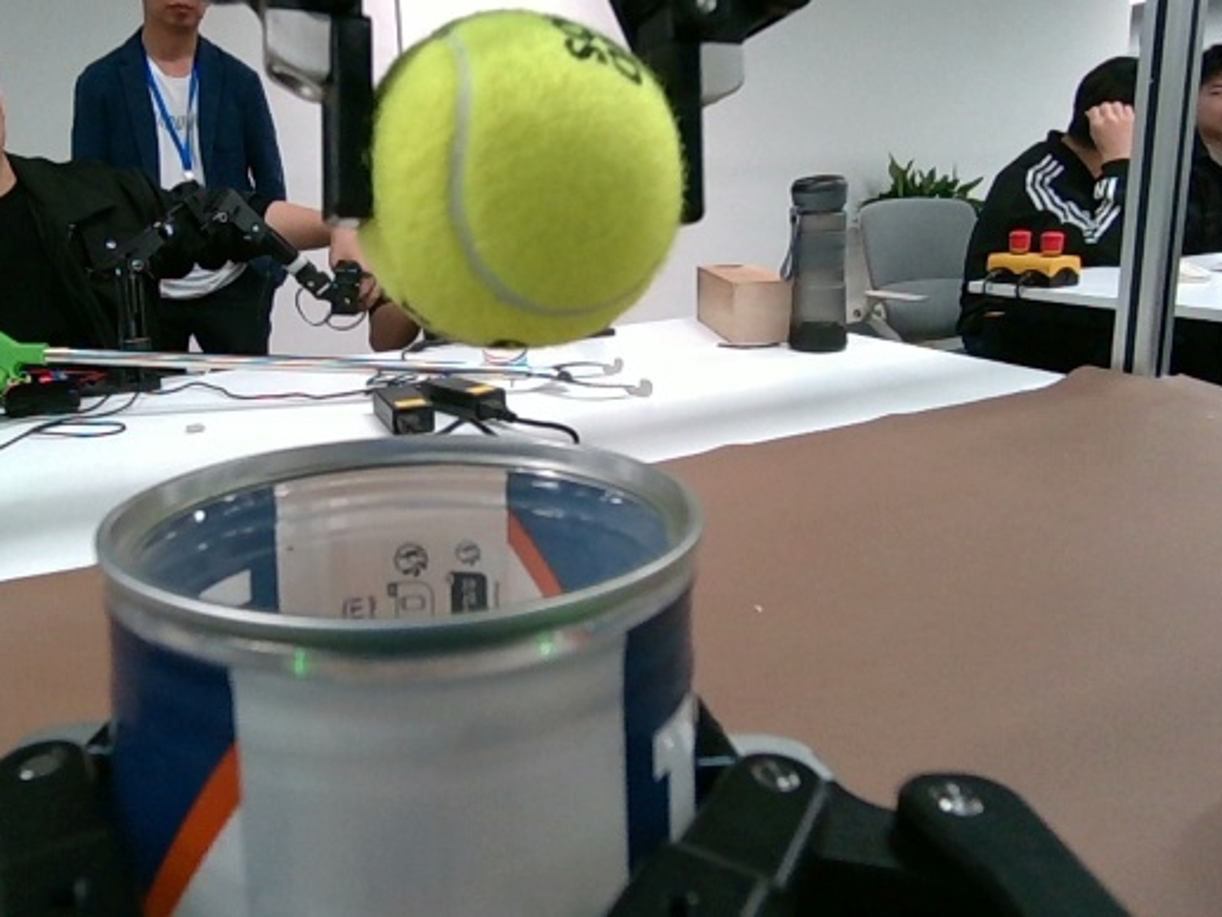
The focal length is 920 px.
Q1. What would you say the width of the ball is? Give it in mm.
A1. The ball has a width of 67 mm.

Q2. The ball — depth? Give it in mm.
A2. By my estimate, the ball is 189 mm from the camera.

Q3. Please estimate how far the ball near (x=525, y=178) lies from the can near (x=400, y=684). Give it in mm.
A3. Going straight from the ball to the can covers 126 mm.

